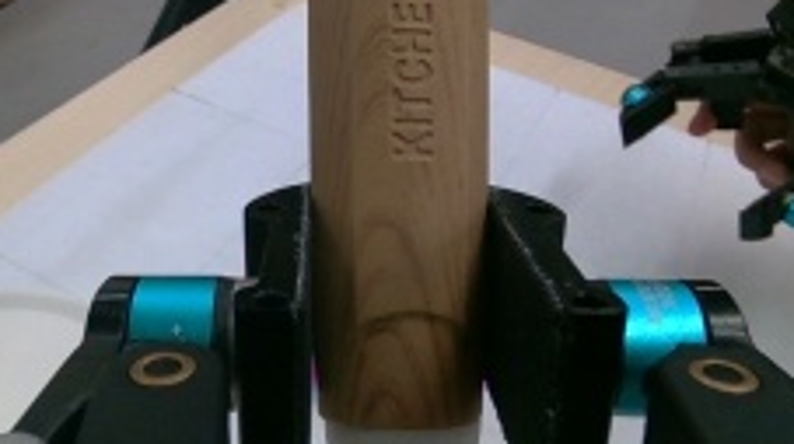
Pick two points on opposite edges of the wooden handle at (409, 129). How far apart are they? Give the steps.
Real size: about 2.3 cm
Edges: (313, 129), (487, 129)
Apparent size = 487 - 313 = 174 px
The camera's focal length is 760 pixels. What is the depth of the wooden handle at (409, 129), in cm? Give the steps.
Distance = focal length * real size / apparent size = 760 * 2.3 / 174 = 10.0 cm
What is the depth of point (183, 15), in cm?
149.5
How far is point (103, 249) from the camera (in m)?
0.457
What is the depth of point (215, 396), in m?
0.068
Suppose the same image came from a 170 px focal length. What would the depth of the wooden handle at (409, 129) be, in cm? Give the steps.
Distance = focal length * real size / apparent size = 170 * 2.3 / 174 = 2.2 cm
